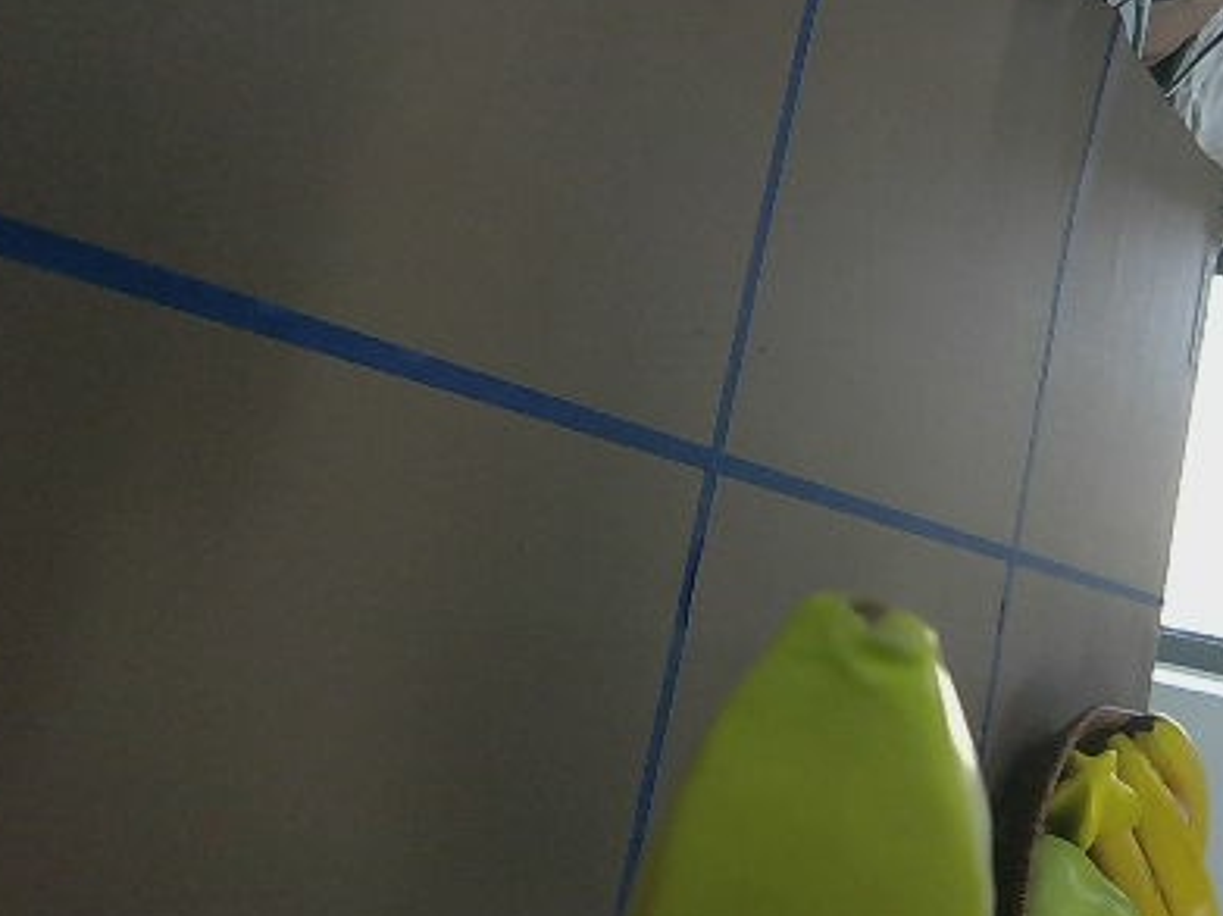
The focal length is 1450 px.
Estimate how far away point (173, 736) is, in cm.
42.0
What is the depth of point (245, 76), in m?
0.424
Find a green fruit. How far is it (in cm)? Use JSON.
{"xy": [1074, 911], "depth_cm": 93.8}
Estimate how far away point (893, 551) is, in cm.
81.6
